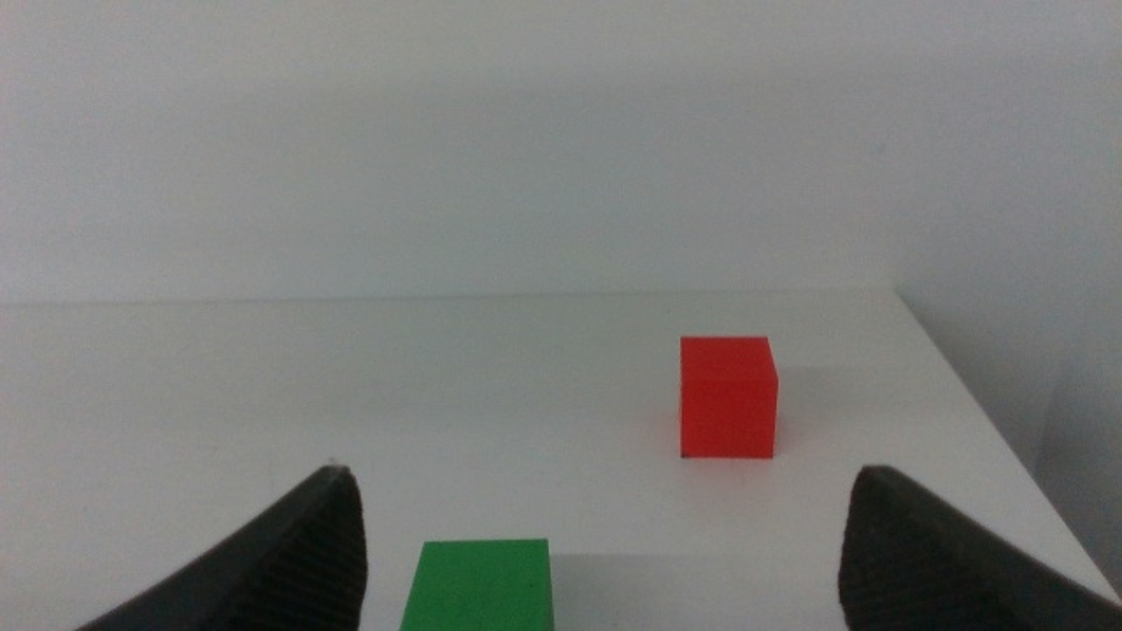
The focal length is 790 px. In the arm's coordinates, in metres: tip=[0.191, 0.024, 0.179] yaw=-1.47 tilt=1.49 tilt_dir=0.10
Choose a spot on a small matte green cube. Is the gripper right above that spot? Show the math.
Small matte green cube: at (481, 579)
Spot straight below the gripper: below the image
Error right in the image ≈ -0.039 m
Error up in the image ≈ 0.133 m
Image right, in the arm's axes = (cos(yaw), sin(yaw)) = (cos(-1.47), sin(-1.47)) = (0.101, -0.995)
Image up, in the arm's axes = (-sin(yaw), cos(yaw)) = (0.995, 0.101)
Move = error right × image right + error up × image up = -0.039 × (0.101, -0.995) + 0.133 × (0.995, 0.101) = (0.128, 0.052) m
Goal = tip + move = (0.191, 0.024) + (0.128, 0.052) = (0.319, 0.076) m
Length of the move = √(0.128² + 0.052²) = 0.138 m
Lined up (within 0.02 m)? 0.138 ≥ 0.02, so no
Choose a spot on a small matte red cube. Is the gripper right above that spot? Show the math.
Small matte red cube: at (730, 377)
Spot straight below the gripper: below the image
Error right in the image ≈ 0.080 m
Error up in the image ≈ 0.271 m
Image right, in the arm's axes = (cos(yaw), sin(yaw)) = (cos(-1.47), sin(-1.47)) = (0.101, -0.995)
Image up, in the arm's axes = (-sin(yaw), cos(yaw)) = (0.995, 0.101)
Move = error right × image right + error up × image up = 0.080 × (0.101, -0.995) + 0.271 × (0.995, 0.101) = (0.278, -0.052) m
Goal = tip + move = (0.191, 0.024) + (0.278, -0.052) = (0.469, -0.028) m
Length of the move = √(0.278² + (-0.052)²) = 0.283 m
Lined up (within 0.02 m)? 0.283 ≥ 0.02, so no
